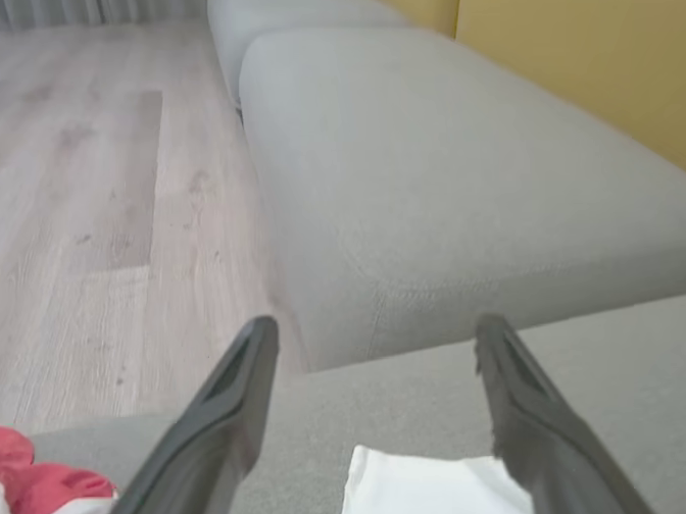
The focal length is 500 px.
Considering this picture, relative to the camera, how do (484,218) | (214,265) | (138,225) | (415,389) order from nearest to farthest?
(415,389), (484,218), (214,265), (138,225)

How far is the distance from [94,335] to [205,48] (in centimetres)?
210.3

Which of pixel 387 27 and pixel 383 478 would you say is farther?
pixel 387 27

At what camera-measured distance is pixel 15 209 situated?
1.299 metres

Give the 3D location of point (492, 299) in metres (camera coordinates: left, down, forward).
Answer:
(-0.155, 0.044, 0.506)

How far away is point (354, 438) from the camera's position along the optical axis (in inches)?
12.30

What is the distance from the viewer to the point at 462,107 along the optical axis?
831 millimetres

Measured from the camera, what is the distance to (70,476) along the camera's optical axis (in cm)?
27.9

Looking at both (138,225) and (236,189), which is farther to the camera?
(236,189)

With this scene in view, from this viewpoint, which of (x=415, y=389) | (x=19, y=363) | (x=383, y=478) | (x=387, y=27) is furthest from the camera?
(x=387, y=27)

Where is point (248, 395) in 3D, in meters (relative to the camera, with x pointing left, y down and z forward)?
(0.016, 0.024, 0.085)

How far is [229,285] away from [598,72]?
2.693 ft

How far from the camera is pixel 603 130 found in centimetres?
79.5

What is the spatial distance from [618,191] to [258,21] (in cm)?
119.7

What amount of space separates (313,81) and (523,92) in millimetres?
390

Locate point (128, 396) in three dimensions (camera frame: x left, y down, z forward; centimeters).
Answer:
(34.6, 22.5, 80.8)

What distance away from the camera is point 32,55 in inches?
99.25

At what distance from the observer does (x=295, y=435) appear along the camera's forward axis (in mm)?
319

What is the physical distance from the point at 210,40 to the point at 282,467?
2878 millimetres

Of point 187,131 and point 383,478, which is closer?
point 383,478

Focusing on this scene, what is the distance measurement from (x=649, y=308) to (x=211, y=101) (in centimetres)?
182.6

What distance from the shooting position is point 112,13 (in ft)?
10.254

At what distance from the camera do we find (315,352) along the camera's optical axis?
2.012 ft
